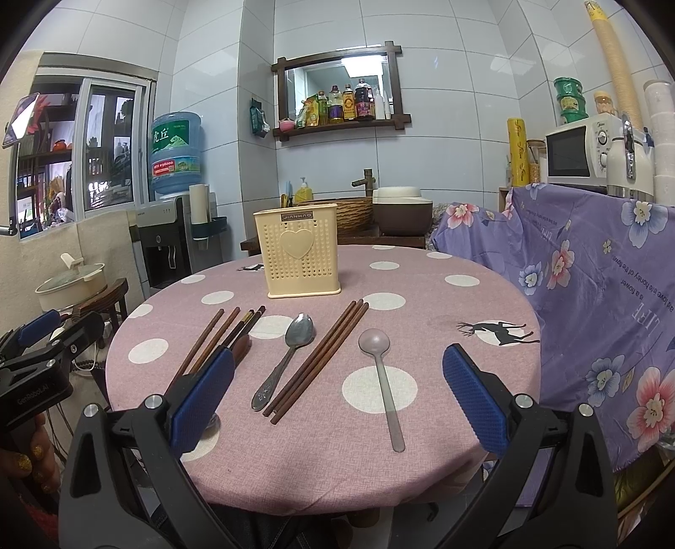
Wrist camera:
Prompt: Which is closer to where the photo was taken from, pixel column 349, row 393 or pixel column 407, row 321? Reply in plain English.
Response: Pixel column 349, row 393 is nearer the lens.

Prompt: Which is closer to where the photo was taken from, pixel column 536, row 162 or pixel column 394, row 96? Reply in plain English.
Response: Pixel column 536, row 162 is nearer the lens.

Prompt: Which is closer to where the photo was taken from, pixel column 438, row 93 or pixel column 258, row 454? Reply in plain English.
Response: Pixel column 258, row 454 is nearer the lens.

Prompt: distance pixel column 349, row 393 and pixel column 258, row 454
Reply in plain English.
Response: It's about 100 millimeters.

